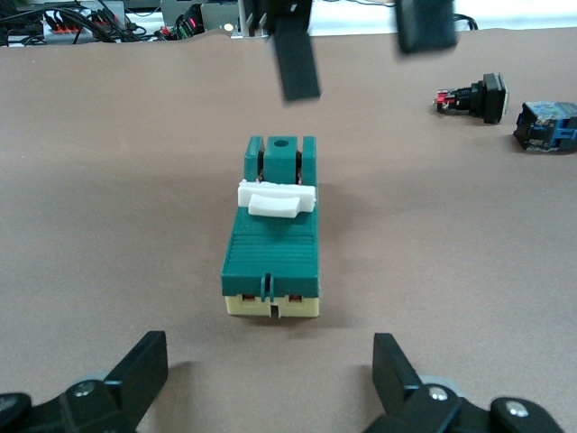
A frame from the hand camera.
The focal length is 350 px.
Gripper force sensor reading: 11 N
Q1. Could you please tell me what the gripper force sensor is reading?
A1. 11 N

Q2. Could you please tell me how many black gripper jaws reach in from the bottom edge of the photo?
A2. There are two black gripper jaws at the bottom edge.

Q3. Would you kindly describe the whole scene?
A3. A green and cream device with a white piece across it sits on a plain brownish work surface. A small black component with some red on it and a blue and black component lie towards the upper right. Cables and other equipment are visible along the top, and dark gripper parts show at the edges.

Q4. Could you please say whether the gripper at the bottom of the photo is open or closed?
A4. It is open.

Q5. Verify: the surface at column 113, row 306 has smaller depth from the camera than the surface at column 418, row 367. (yes/no)
A5. No.

